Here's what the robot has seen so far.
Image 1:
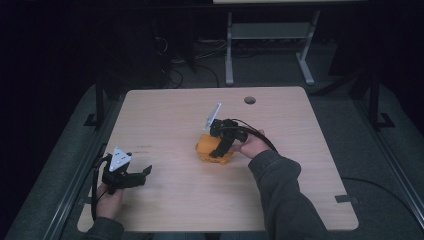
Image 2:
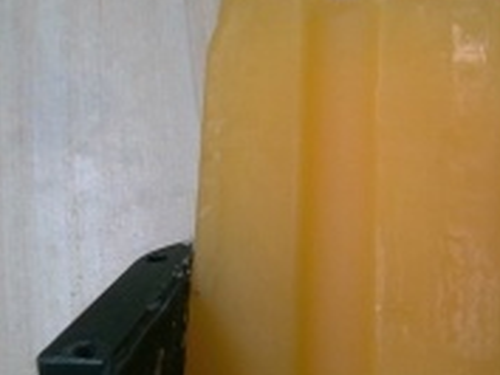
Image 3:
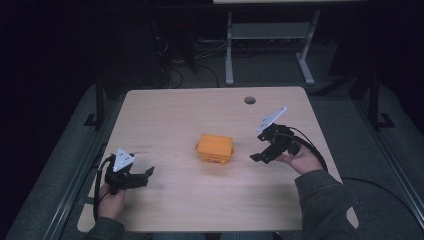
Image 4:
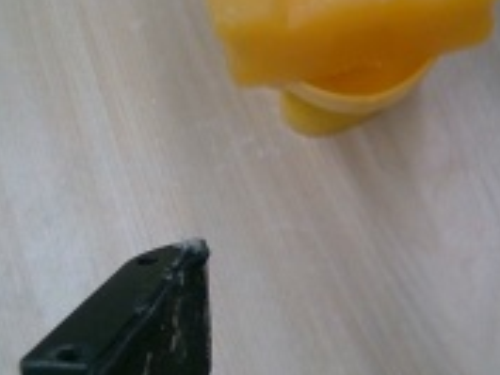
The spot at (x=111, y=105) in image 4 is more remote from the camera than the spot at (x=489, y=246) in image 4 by 1.6 in.
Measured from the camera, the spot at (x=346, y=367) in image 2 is 3.0 in away.
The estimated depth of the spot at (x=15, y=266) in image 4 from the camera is 8.8 in.
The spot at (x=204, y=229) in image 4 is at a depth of 8.6 in.
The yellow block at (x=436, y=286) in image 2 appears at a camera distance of 3.0 in.
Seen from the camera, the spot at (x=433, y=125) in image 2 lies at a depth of 3.2 in.
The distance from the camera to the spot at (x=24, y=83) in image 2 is 7.7 in.
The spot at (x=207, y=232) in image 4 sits 8.5 in from the camera.
